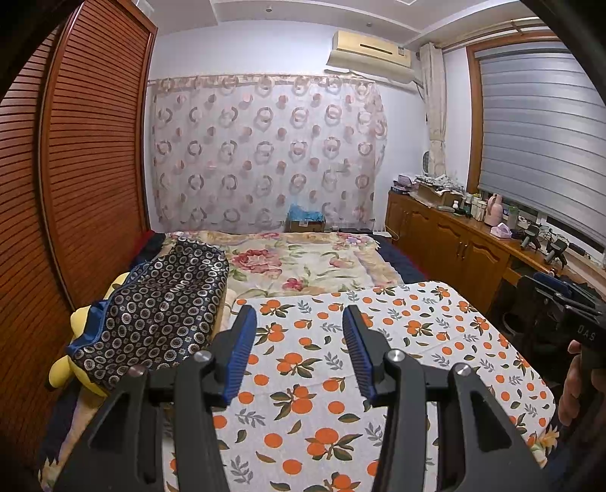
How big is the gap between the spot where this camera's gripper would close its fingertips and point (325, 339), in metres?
0.28

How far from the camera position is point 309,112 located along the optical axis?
1831 millimetres

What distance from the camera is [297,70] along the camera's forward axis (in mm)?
1631

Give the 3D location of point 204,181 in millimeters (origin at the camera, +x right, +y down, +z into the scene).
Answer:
(-868, -635, 1916)

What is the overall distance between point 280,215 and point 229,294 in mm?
1785

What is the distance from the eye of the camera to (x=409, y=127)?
1.98m

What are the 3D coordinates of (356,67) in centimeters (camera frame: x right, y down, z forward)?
(52.3, -169.7, 160.2)

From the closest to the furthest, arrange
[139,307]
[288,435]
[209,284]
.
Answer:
[288,435] < [139,307] < [209,284]

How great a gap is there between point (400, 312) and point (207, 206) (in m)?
1.97

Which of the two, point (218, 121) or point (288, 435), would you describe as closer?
point (288, 435)

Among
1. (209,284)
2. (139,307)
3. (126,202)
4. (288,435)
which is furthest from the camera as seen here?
(126,202)

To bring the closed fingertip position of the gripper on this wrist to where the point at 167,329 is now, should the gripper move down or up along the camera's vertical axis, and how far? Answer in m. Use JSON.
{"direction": "down", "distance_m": 0.065}

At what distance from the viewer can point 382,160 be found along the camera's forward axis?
2.10 meters

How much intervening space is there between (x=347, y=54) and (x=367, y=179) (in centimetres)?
124.1

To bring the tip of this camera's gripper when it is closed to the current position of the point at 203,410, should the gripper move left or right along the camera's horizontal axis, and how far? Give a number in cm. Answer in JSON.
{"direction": "left", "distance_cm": 2.7}

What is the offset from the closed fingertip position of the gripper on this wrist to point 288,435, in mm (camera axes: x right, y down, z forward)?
(-14, 191, 86)

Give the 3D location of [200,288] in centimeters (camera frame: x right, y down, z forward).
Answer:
(-15.5, 5.9, 33.6)

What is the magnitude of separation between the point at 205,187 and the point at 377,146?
66.55 inches

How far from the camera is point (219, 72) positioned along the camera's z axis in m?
1.52

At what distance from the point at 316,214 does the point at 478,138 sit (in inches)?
66.47

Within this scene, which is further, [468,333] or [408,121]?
[408,121]

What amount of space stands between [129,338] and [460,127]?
2.44 metres

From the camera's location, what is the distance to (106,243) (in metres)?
0.71

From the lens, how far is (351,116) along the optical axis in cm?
187.7

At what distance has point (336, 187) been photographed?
2140 mm

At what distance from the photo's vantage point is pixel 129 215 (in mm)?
912

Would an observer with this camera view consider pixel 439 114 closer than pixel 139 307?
No
